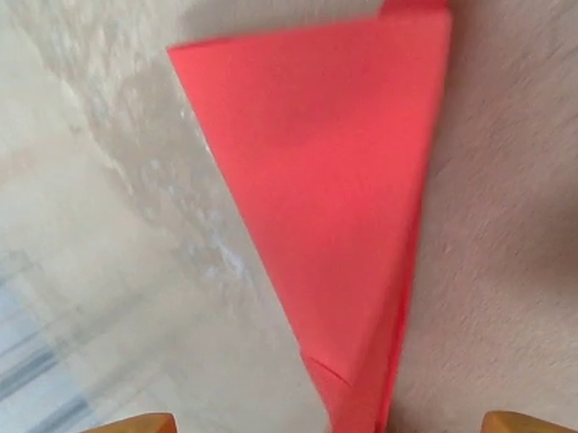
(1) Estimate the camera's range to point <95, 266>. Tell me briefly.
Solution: Point <95, 266> is at a depth of 323 millimetres.
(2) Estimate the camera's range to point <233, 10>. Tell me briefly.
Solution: Point <233, 10> is at a depth of 128 millimetres.
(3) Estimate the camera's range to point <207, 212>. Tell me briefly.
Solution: Point <207, 212> is at a depth of 188 millimetres.
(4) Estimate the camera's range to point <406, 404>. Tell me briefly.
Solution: Point <406, 404> is at a depth of 158 millimetres.
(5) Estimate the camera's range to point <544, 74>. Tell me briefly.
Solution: Point <544, 74> is at a depth of 83 millimetres.
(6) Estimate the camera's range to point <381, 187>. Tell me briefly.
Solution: Point <381, 187> is at a depth of 117 millimetres.
